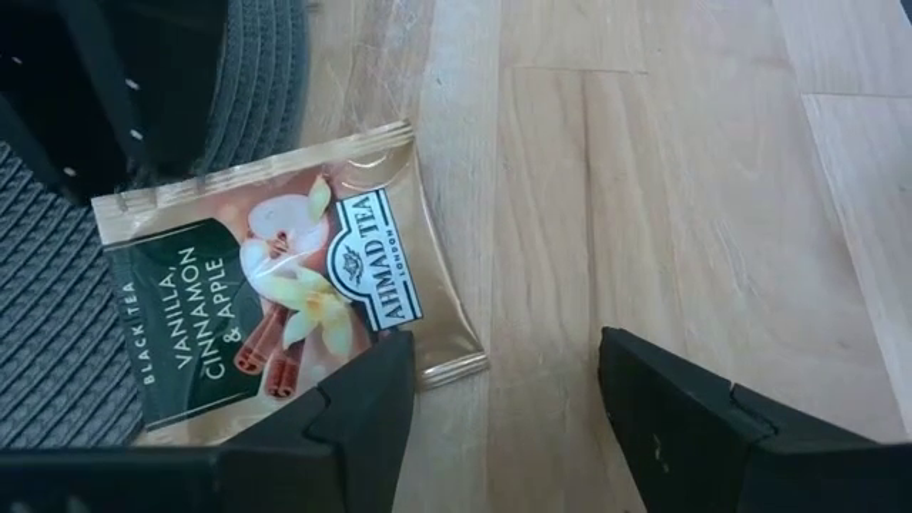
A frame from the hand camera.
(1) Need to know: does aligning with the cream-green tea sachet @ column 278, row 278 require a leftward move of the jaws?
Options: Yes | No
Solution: Yes
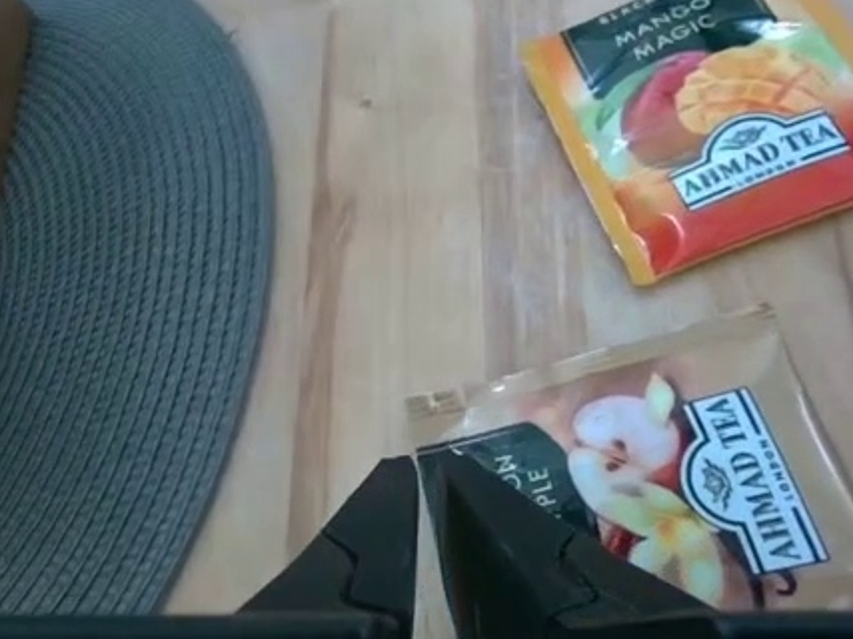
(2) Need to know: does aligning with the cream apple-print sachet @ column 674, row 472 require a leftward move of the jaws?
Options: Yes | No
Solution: No
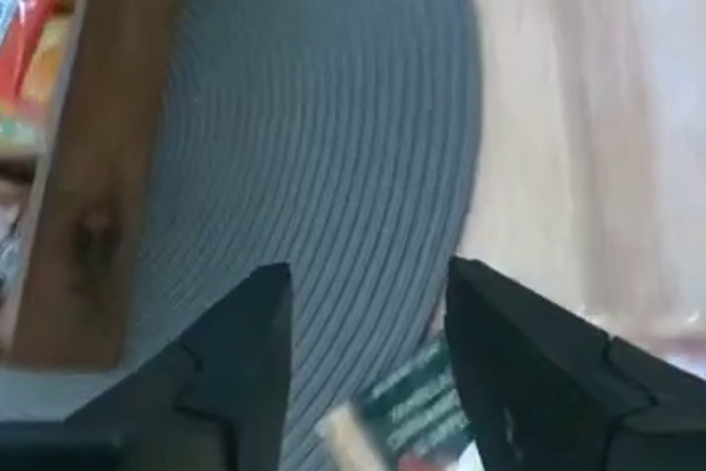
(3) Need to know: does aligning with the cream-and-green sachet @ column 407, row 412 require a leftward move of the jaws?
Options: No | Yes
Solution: No
